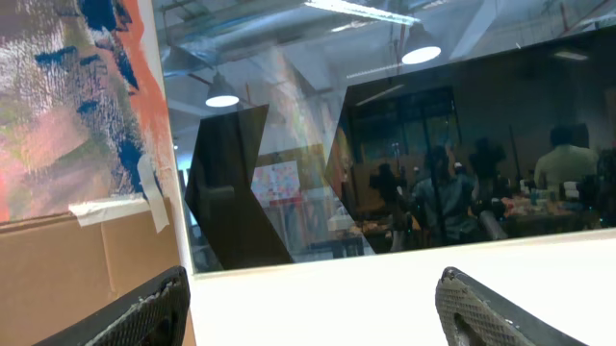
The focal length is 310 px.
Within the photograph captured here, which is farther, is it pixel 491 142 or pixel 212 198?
pixel 212 198

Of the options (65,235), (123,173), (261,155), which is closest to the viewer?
(65,235)

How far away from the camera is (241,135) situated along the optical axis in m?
0.852

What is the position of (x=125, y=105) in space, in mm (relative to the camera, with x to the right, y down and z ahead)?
(-448, -166, 752)

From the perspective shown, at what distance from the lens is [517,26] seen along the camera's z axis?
71.0 cm

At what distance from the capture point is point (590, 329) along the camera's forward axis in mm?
647

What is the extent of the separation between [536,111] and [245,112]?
0.704 m

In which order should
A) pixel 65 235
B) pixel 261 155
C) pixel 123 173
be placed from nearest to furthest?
pixel 65 235 → pixel 123 173 → pixel 261 155

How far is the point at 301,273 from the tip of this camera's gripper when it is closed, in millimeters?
725

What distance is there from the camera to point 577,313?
0.652 metres

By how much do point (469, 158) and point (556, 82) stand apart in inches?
9.84

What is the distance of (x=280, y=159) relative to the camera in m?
0.829

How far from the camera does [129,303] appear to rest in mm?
70

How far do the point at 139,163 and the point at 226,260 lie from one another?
0.342m

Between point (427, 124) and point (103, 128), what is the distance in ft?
2.426

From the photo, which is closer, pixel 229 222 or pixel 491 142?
pixel 491 142

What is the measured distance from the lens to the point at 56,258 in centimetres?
53.4

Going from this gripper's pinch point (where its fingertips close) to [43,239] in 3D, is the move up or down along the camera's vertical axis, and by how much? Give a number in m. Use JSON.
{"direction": "down", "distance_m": 0.078}

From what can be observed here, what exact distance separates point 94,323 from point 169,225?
2.729 ft

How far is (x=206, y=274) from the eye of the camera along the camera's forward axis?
0.875 m

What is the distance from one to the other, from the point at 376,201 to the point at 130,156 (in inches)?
23.75

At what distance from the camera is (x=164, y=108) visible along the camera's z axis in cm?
88.5

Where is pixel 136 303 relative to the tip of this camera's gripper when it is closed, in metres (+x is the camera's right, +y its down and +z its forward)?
(-0.039, -0.004, -0.024)

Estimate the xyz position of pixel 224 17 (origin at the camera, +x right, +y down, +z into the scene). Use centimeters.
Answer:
(-23.7, -43.2, 86.0)

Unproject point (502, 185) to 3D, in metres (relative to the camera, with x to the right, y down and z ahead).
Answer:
(0.446, 0.027, 0.719)

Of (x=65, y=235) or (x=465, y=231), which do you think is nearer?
(x=65, y=235)

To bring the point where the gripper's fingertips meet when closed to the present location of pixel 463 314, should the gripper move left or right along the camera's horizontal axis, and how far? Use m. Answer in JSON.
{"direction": "right", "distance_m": 0.040}
